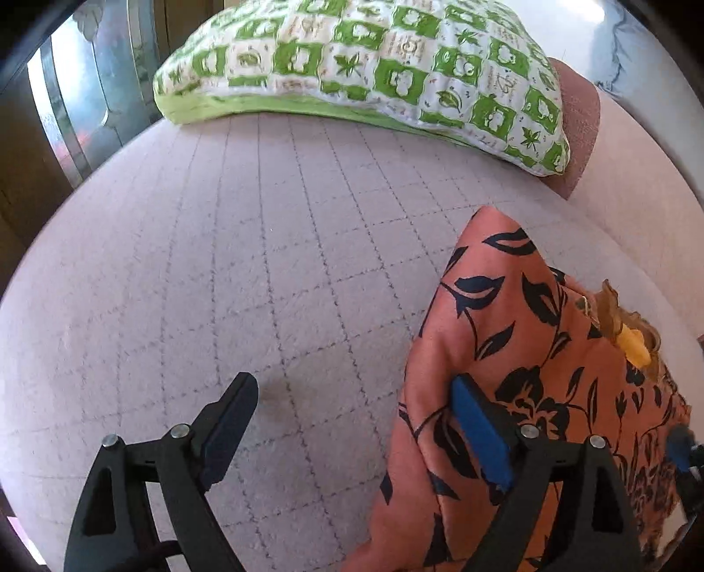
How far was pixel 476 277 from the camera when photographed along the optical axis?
0.116 m

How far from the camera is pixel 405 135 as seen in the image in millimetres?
268

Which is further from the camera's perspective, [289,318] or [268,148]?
[268,148]

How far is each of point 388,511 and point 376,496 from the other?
0.018 m

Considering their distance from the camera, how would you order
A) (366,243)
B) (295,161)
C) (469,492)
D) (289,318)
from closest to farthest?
(469,492) → (289,318) → (366,243) → (295,161)

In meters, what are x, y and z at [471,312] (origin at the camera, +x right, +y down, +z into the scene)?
(0.055, 0.004, 0.113)

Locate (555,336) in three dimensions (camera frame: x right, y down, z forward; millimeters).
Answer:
(117, 19, 120)

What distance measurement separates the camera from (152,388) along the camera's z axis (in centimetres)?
11.6

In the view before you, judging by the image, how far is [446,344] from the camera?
0.113m

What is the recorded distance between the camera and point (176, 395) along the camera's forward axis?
117 mm

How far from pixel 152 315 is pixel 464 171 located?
0.310m

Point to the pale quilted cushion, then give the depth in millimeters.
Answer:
(273, 273), 160 millimeters

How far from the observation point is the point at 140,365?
0.395 feet

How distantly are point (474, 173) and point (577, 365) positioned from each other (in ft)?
0.736

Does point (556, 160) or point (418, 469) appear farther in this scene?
point (556, 160)

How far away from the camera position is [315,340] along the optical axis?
143 millimetres

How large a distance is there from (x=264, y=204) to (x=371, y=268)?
97 millimetres

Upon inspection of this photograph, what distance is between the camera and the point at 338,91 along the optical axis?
0.650ft
